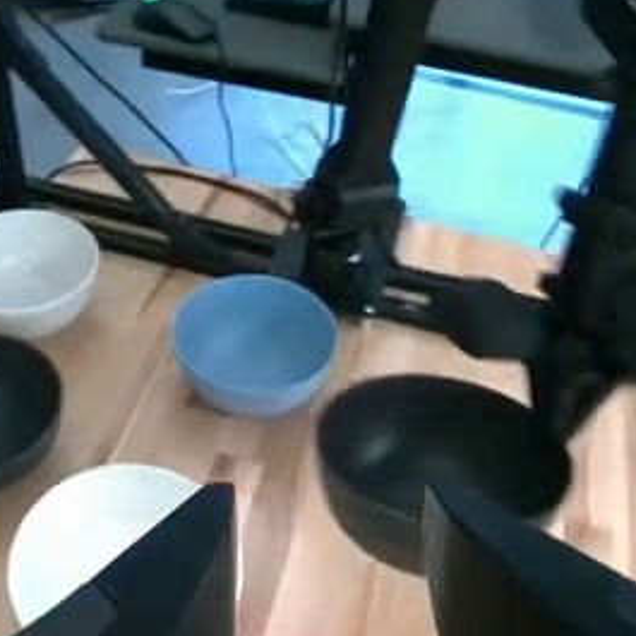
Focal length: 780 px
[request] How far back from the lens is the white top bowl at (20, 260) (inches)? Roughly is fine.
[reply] Close to 32 inches.
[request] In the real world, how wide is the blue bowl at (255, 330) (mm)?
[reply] It's about 151 millimetres across.
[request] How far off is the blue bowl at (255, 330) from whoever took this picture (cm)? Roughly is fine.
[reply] Roughly 77 centimetres.
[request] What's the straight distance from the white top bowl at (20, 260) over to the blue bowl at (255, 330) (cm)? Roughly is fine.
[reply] Just about 25 centimetres.
